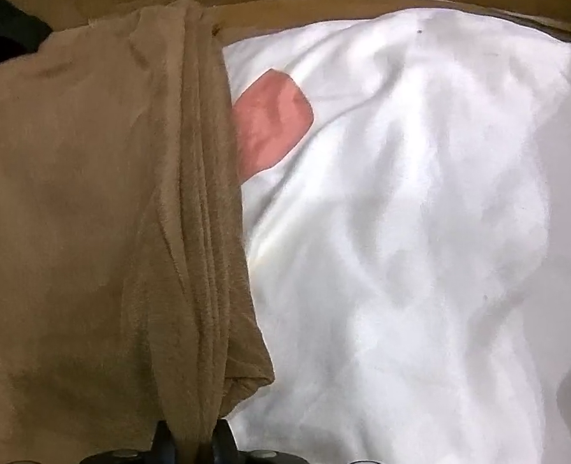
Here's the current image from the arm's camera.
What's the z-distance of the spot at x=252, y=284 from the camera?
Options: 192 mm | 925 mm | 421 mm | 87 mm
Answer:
192 mm
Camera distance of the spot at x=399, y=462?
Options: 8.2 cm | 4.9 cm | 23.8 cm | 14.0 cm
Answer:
14.0 cm
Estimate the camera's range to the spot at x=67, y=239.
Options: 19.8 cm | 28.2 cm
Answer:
19.8 cm
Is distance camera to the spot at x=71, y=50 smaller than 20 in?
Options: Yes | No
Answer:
Yes
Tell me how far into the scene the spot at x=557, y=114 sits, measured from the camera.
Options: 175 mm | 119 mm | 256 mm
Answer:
175 mm
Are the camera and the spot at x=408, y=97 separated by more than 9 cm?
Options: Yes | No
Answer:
Yes
